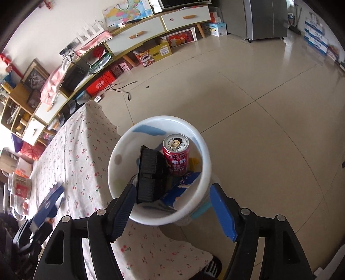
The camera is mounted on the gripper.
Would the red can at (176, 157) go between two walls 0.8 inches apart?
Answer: No.
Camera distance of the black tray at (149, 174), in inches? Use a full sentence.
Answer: The estimated depth of the black tray at (149, 174) from the camera is 9.4 inches.
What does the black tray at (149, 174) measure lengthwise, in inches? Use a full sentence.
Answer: The overall length of the black tray at (149, 174) works out to 3.9 inches.
